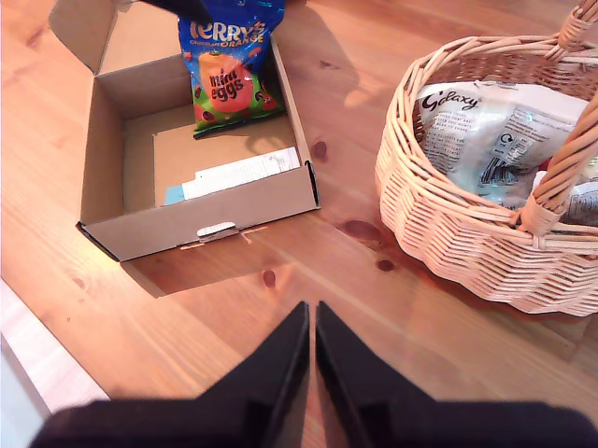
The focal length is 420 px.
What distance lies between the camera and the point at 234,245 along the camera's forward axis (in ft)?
1.290

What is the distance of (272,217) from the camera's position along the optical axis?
389 millimetres

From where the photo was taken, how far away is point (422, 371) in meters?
0.314

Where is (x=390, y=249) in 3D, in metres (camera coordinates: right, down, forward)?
(0.075, 0.020, 0.371)

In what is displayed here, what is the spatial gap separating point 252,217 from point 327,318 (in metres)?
0.275

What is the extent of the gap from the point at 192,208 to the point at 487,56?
0.263 metres

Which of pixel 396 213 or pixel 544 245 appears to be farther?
pixel 396 213

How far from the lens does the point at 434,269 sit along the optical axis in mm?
319

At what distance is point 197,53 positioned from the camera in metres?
0.433

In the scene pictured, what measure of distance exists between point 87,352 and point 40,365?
0.040 metres

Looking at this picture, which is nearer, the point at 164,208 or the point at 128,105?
the point at 164,208

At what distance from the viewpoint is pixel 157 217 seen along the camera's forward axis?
0.351 meters

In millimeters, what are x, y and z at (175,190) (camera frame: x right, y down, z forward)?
(-133, -36, 434)

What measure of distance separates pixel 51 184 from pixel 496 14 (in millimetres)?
560

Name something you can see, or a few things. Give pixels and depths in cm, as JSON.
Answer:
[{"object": "silvery Galaxy packet", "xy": [491, 131], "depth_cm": 29.0}, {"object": "white printed slip", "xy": [244, 173], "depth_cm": 43.5}]

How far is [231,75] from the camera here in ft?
1.419

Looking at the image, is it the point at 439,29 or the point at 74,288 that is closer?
the point at 74,288

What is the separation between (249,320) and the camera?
13.83 inches
